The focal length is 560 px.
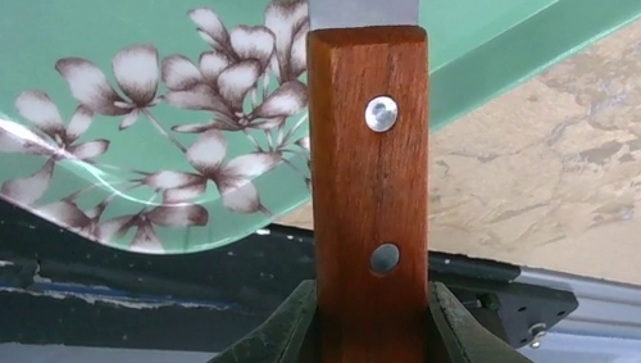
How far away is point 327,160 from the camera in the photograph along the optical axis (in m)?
0.097

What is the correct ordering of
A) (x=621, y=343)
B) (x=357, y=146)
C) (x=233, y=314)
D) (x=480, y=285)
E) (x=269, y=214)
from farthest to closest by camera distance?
(x=621, y=343)
(x=480, y=285)
(x=233, y=314)
(x=269, y=214)
(x=357, y=146)

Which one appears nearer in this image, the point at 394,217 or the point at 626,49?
the point at 394,217

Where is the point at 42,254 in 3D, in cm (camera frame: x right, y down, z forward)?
(-11.7, 3.1, 25.0)

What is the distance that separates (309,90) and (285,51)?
0.324 ft

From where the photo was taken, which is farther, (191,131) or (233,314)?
(233,314)

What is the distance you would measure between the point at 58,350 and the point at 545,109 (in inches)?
10.76

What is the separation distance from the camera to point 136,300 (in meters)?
0.282

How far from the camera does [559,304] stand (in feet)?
1.217

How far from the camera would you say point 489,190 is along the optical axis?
274 millimetres

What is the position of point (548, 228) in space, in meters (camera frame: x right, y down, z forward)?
(0.133, 0.028, 0.311)

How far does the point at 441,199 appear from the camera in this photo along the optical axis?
0.894ft

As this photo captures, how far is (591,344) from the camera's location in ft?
1.473

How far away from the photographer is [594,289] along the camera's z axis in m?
0.381

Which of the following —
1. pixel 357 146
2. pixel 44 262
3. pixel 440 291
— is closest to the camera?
pixel 357 146

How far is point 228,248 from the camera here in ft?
0.881

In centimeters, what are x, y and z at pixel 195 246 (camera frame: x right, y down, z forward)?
(-5.2, 2.8, 24.1)

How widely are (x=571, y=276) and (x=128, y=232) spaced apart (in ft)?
0.930

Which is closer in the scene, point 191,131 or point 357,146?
point 357,146

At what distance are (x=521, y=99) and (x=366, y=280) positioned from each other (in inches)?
6.08

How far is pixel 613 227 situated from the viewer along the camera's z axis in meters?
0.324

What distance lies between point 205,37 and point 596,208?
0.237 meters

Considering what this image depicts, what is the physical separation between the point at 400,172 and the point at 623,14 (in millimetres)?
143
